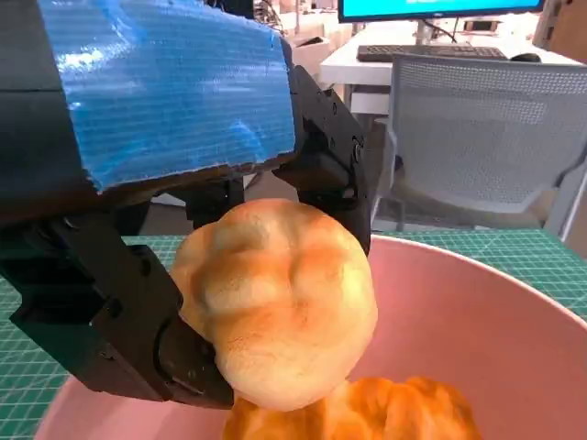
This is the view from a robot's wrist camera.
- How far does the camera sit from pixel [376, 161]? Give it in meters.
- 1.390 meters.
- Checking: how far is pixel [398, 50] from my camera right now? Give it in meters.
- 1.100 meters.
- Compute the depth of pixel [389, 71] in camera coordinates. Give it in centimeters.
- 99.5 centimeters.
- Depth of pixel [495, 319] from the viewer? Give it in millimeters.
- 168 millimeters.
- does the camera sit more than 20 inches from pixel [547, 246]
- No.
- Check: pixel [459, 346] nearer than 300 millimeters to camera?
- Yes.
